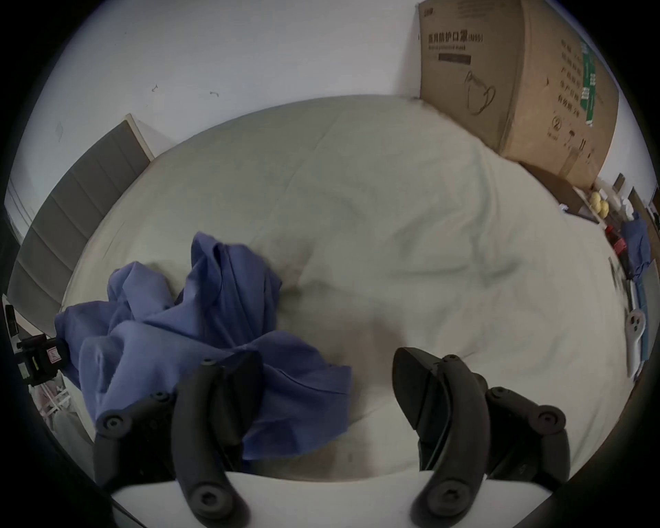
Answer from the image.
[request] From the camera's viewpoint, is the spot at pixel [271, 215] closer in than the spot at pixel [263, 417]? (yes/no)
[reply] No
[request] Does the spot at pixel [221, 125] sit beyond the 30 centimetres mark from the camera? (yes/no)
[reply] Yes
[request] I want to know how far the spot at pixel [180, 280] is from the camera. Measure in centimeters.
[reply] About 18.0 centimetres
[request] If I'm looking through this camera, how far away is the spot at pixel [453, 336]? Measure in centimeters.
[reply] About 12.0 centimetres
